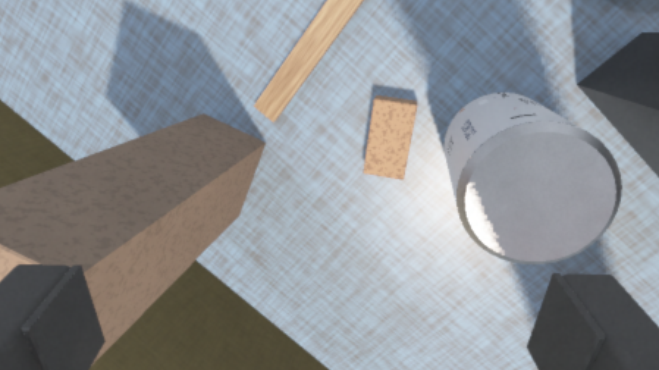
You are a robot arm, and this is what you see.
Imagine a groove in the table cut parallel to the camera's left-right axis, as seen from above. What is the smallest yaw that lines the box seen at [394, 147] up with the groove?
~83 degrees

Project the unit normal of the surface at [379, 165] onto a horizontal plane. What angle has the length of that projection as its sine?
~0 degrees

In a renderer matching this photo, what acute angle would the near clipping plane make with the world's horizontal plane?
~23 degrees

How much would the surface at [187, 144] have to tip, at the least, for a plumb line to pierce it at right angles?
~90 degrees

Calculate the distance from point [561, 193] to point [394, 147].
~12 cm

